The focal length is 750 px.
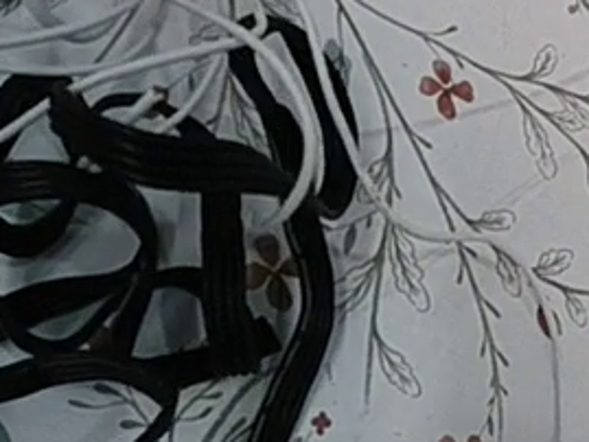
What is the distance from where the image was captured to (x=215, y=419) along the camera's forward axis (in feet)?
0.435

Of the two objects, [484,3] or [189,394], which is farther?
[484,3]

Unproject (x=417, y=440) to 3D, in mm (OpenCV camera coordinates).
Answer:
(25, 43, 144)

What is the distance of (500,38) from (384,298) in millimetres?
78

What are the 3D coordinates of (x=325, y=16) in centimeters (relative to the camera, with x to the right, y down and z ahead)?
(0.8, -4.7, 16.7)

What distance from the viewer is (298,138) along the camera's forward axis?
144 mm

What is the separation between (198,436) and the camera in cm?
13.1

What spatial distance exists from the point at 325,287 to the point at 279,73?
0.042 metres

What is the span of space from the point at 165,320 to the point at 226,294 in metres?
0.017

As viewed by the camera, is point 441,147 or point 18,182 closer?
point 18,182

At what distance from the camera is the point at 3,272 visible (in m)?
0.128

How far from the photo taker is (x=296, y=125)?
0.472 ft

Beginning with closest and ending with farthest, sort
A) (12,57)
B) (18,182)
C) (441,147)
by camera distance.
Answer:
(18,182) < (12,57) < (441,147)

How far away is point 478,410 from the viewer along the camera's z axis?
0.492ft

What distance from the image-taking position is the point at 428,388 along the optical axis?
5.82 inches

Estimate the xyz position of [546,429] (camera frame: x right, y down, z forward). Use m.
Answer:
(0.056, 0.045, 0.154)

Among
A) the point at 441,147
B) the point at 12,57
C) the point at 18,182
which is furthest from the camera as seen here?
the point at 441,147

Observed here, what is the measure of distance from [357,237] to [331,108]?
1.06 inches

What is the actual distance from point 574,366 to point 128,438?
10.0cm

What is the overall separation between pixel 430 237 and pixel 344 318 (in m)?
0.027

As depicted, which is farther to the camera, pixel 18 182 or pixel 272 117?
pixel 272 117

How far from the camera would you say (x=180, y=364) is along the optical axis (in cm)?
13.1

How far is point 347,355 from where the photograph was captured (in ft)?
0.474
